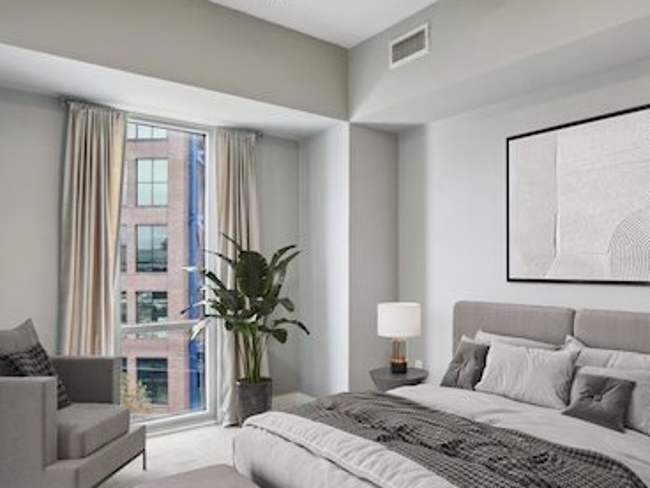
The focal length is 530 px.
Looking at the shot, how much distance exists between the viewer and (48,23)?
3600 mm

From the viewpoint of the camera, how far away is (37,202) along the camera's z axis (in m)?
4.42

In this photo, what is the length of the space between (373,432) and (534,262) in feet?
6.52

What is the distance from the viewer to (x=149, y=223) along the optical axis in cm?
502

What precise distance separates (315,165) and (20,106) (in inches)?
94.0

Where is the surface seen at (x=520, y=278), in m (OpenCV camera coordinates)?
(1.49, 0.26, 3.81)

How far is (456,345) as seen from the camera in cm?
419

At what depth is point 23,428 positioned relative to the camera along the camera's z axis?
3.11 meters

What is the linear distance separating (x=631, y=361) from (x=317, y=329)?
307 centimetres

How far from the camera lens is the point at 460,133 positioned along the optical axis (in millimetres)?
4452

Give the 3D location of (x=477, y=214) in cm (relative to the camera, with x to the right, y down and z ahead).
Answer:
(128, -24, 423)

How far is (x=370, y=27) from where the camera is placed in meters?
4.41

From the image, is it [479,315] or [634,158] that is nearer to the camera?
[634,158]

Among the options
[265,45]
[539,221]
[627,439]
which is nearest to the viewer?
[627,439]

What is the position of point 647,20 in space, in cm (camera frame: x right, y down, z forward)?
(168, -117, 261)

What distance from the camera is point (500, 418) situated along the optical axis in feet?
8.72

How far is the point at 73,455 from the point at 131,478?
2.32ft

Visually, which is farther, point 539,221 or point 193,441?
point 193,441

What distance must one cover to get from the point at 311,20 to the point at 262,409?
327 cm

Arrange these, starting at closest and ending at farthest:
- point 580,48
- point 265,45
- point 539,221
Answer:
point 580,48 → point 539,221 → point 265,45

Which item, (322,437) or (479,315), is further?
(479,315)

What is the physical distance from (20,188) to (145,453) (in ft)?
7.16

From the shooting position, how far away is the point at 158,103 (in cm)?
456
